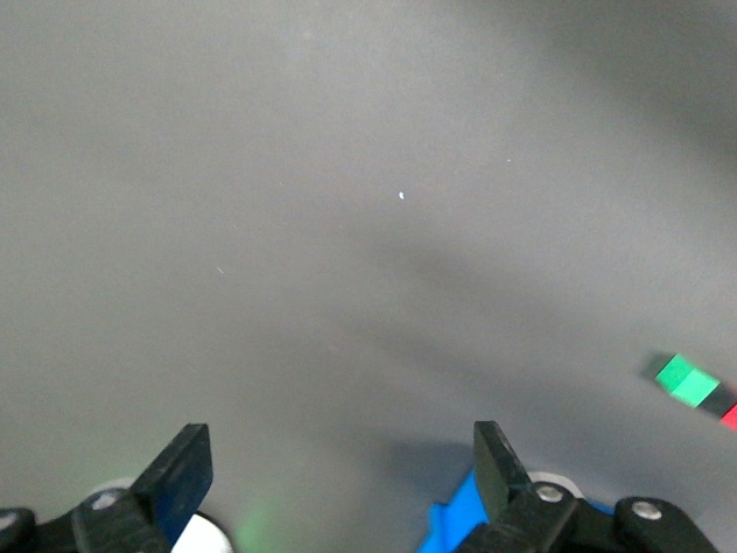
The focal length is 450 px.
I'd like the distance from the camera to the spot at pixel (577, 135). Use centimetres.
44.3
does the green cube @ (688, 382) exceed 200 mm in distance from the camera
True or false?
True
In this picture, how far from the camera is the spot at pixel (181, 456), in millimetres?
129
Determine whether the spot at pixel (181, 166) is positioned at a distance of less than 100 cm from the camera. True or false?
True
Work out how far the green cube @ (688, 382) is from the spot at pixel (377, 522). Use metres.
0.434
